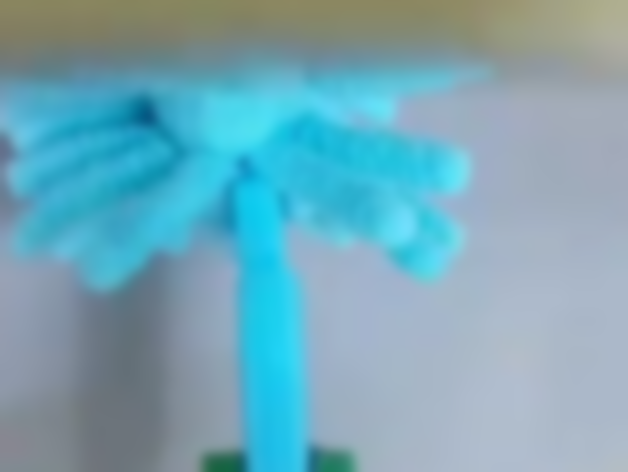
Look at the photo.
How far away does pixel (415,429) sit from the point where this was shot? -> The estimated depth of pixel (415,429) from the camera is 230 mm.
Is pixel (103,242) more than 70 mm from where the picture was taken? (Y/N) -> Y.
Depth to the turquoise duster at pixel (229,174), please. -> The turquoise duster at pixel (229,174) has a depth from the camera of 129 mm.
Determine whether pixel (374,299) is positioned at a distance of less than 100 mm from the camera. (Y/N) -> N.
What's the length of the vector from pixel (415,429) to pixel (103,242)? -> The segment joining pixel (415,429) and pixel (103,242) has a length of 127 mm.
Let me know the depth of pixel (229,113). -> In this image, the depth of pixel (229,113) is roughly 125 mm.
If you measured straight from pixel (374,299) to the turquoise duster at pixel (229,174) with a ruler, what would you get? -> A straight line from pixel (374,299) to the turquoise duster at pixel (229,174) would be 99 mm long.
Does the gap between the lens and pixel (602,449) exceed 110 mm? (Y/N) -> Y.
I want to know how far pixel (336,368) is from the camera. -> Pixel (336,368) sits 217 mm from the camera.
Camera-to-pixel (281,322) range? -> Pixel (281,322) is at a depth of 127 mm.
